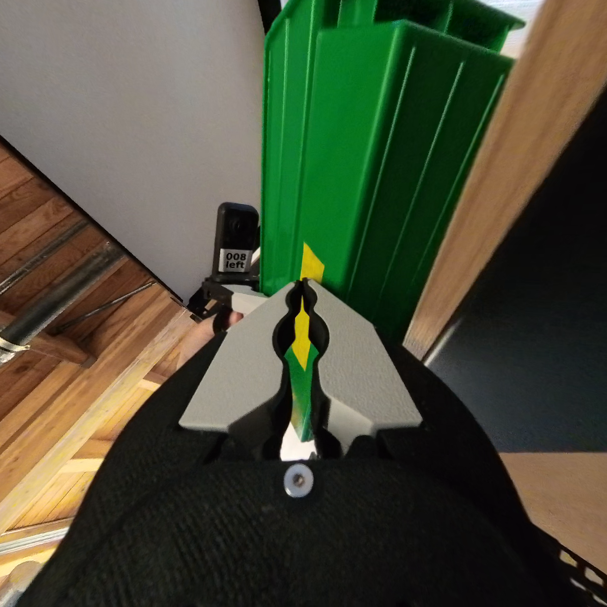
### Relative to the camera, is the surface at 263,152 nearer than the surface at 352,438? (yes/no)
No

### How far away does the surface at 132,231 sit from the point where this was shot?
Roughly 55.4 cm

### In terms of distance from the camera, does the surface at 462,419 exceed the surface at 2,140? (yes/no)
No

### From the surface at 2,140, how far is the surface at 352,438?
Roughly 59.3 cm

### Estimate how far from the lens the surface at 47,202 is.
Roughly 164.3 cm

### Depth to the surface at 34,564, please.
Roughly 204.4 cm

